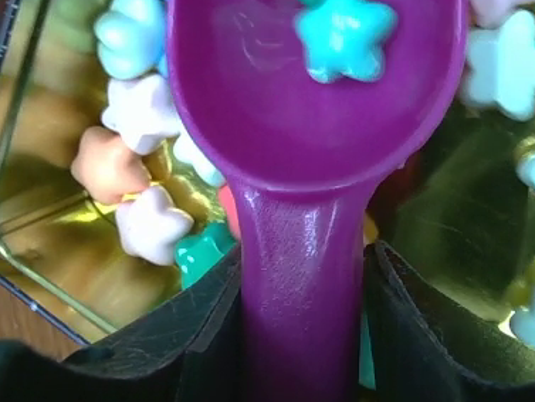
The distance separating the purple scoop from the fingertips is 1.9 inches.
